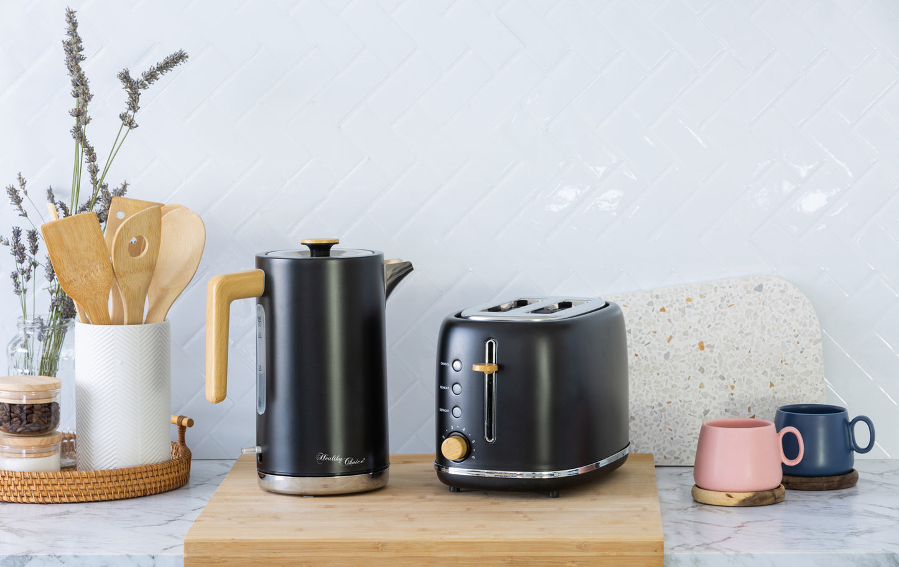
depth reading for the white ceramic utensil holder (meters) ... 1.28
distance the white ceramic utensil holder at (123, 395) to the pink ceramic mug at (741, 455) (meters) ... 0.62
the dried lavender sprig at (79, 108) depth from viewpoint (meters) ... 1.36
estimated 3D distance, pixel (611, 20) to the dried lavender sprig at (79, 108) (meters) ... 0.59
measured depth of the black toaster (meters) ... 1.19
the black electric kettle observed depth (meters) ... 1.23
